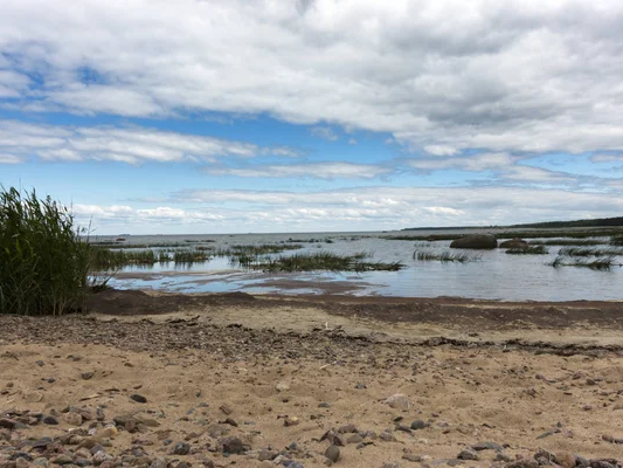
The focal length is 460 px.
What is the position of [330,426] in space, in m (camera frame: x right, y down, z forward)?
(0.16, 1.63, 3.86)

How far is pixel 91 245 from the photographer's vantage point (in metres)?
11.2

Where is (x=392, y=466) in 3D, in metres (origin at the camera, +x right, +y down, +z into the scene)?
(0.54, 1.54, 3.03)

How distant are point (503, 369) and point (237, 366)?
11.1 ft

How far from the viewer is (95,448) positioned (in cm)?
310

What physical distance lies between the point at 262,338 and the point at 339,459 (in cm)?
454

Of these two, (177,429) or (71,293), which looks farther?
(71,293)

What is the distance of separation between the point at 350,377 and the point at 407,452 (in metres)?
2.09

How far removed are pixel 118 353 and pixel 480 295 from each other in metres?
12.1

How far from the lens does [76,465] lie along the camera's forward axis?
9.32ft

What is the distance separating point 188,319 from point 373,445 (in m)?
6.88

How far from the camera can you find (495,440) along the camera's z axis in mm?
3616

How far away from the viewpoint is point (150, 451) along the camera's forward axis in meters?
3.23

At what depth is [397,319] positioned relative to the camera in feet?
33.5

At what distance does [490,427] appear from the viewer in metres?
3.90

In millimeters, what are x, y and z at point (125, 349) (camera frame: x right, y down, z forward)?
(-2599, 1613, 6363)

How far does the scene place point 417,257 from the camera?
31.8m

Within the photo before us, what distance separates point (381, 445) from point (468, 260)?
2718 cm

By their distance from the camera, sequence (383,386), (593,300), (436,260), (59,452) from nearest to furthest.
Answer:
(59,452) → (383,386) → (593,300) → (436,260)

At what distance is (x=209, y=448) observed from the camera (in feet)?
10.9

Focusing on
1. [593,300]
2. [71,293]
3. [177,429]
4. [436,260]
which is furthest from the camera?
[436,260]

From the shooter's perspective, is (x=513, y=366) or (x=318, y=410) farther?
(x=513, y=366)
